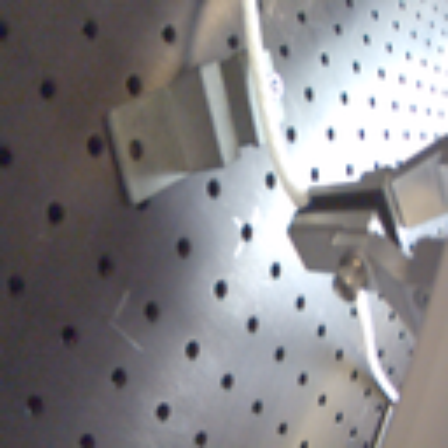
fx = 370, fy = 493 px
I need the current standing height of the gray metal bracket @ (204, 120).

2.9 centimeters

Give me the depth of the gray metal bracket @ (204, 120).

13.4 centimeters

